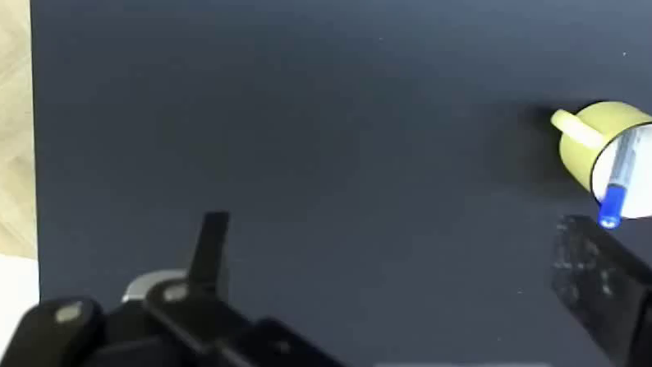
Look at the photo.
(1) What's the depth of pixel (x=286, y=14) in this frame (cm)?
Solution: 57.4 cm.
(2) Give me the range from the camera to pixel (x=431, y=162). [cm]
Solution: 64.7 cm.
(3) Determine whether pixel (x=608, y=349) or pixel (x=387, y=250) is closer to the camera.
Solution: Pixel (x=608, y=349).
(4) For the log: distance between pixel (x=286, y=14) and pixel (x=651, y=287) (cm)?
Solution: 49.2 cm.
